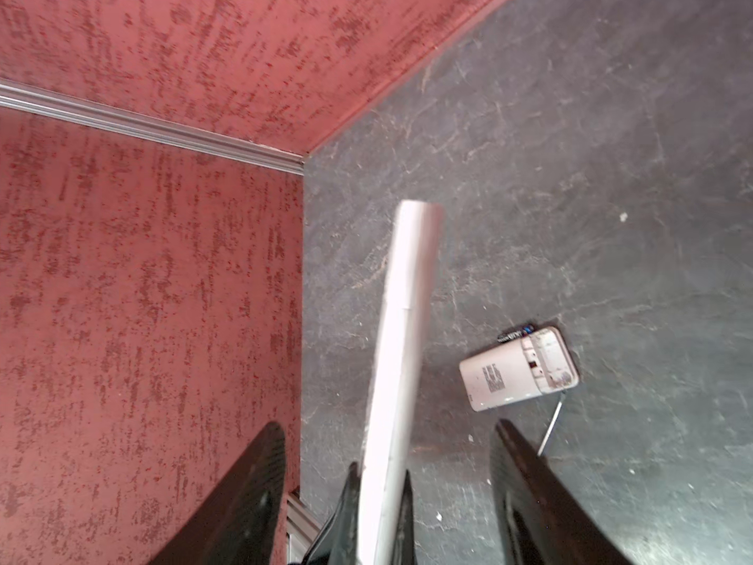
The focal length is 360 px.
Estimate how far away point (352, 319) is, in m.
0.648
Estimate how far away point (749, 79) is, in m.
0.262
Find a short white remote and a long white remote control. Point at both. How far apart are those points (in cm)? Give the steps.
Short white remote: at (507, 377), depth ~ 37.7 cm
Long white remote control: at (404, 316), depth ~ 13.1 cm
Gap in the image plane ~ 16.6 cm
Depth gap = 37.7 - 13.1 = 24.6 cm
Distance = sqrt(gap in the image plane**2 + depth gap**2) = sqrt(16.6**2 + 24.6**2) = 29.7 cm
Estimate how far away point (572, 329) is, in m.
0.345
